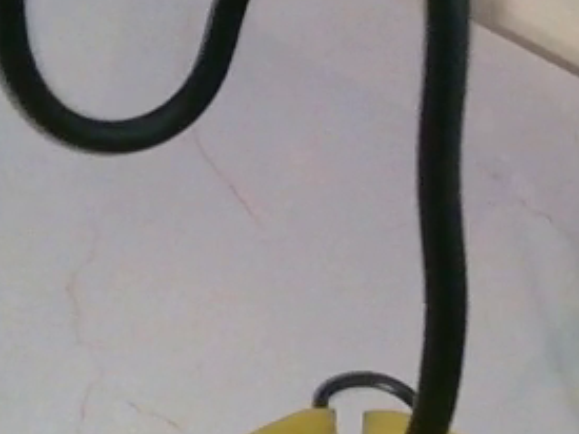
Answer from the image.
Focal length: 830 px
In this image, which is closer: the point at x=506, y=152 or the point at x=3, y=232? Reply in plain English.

The point at x=3, y=232, by the look of it.

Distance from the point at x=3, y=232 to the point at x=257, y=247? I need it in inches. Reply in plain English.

approx 4.6in

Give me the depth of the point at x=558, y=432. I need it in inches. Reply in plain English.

About 15.3in.

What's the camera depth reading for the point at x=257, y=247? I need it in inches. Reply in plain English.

The point at x=257, y=247 sits about 16.3in away.

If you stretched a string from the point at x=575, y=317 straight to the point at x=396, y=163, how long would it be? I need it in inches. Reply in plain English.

Estimated: 5.3in.

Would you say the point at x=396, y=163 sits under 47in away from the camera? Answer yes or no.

yes

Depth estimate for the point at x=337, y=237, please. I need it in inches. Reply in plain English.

I'd say 17.1in.

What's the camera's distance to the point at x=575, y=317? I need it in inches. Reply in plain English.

17.6in.

